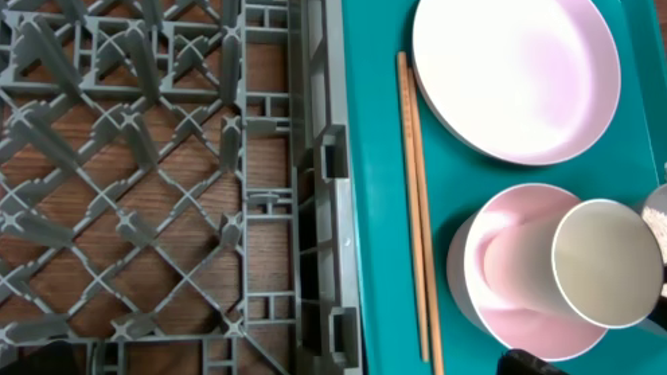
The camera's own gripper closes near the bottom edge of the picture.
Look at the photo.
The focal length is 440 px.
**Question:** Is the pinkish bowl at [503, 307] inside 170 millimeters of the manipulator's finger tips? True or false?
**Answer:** False.

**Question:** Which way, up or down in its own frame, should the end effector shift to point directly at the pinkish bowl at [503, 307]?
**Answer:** Down.

